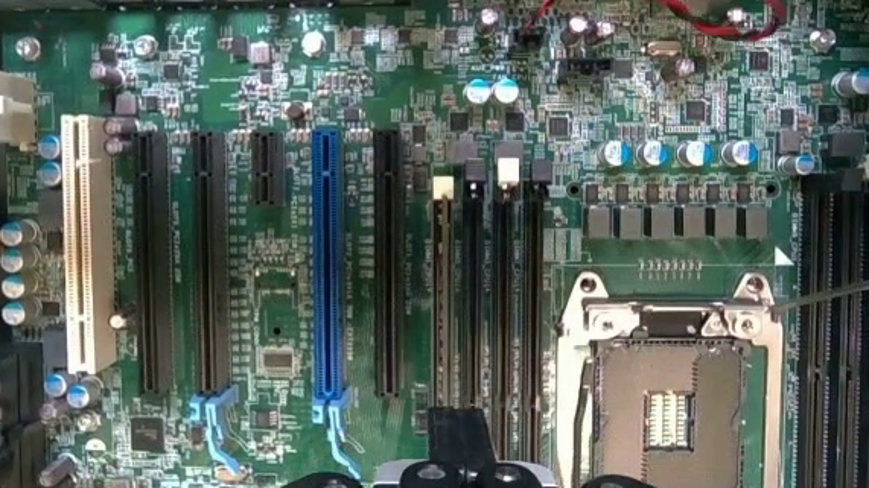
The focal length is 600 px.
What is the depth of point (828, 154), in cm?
19.6
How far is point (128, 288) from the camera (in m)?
0.211
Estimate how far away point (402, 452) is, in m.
0.211
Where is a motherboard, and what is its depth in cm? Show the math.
Location: (306, 227)
Opposite edges: (5, 256), (803, 231)
Apparent size = √((803 - 5)² + (256 - 231)²) = 798 px
Real size ≈ 27.3 cm
Depth = focal length × real size / apparent size = 600 × 27.3 / 798 = 20.5 cm
